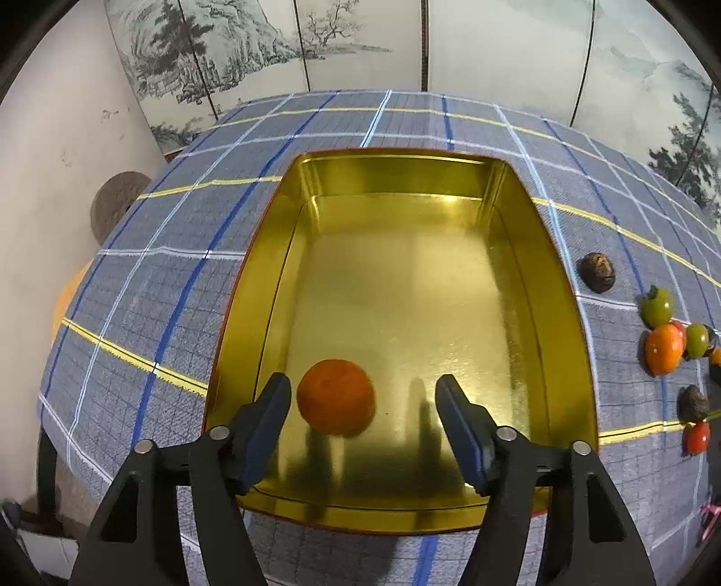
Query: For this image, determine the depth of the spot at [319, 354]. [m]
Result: 0.164 meters.
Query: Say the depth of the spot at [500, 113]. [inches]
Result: 14.2 inches.
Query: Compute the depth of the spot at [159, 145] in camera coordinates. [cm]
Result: 110.0 centimeters.
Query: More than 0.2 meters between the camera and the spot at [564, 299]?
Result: No.
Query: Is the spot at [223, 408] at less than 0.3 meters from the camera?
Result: Yes.
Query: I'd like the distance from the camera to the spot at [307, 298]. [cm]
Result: 18.5 centimeters.
